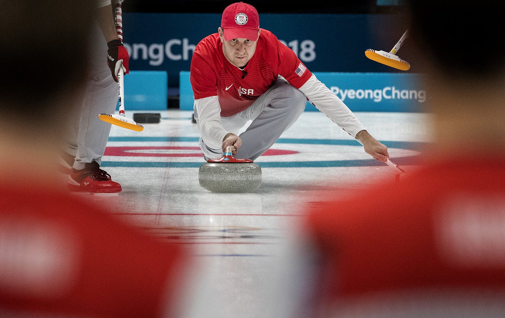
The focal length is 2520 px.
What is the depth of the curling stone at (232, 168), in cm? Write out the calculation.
Endpoints: (198, 171), (261, 171)
Real size ≈ 28.8 cm
Apparent size = 261 - 198 = 63 px
Distance = focal length × real size / apparent size = 2520 × 28.8 / 63 = 1152.0 cm
